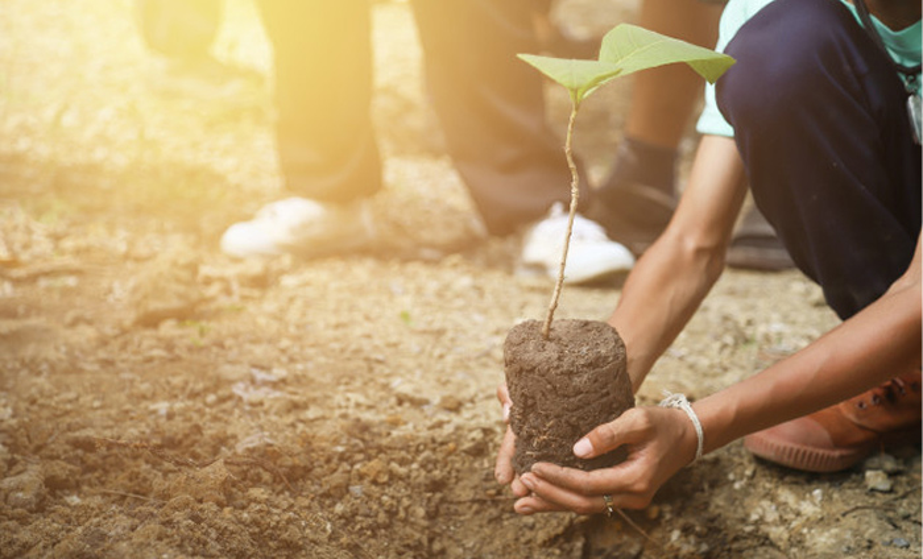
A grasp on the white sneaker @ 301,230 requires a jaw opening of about 9 centimeters.
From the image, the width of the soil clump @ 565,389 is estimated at 11 centimeters.
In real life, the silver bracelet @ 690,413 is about 6 centimeters long.
